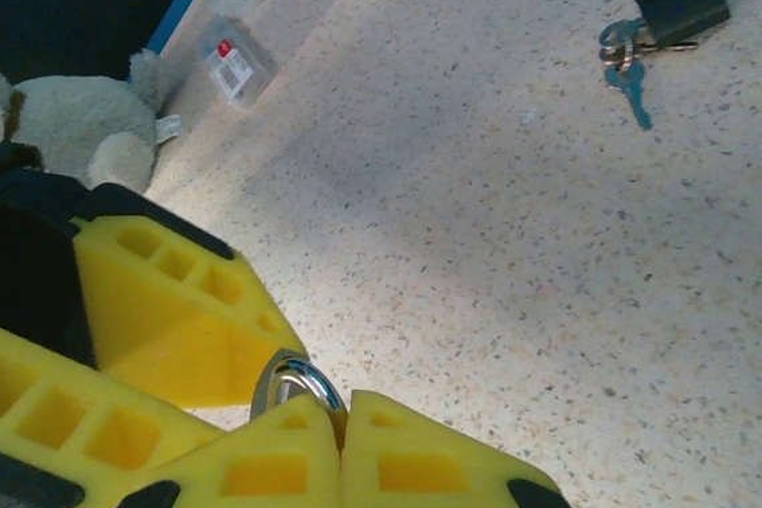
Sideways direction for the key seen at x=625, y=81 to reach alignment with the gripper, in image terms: left.
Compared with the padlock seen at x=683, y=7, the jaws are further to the left in the image.
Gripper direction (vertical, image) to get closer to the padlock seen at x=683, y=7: up.
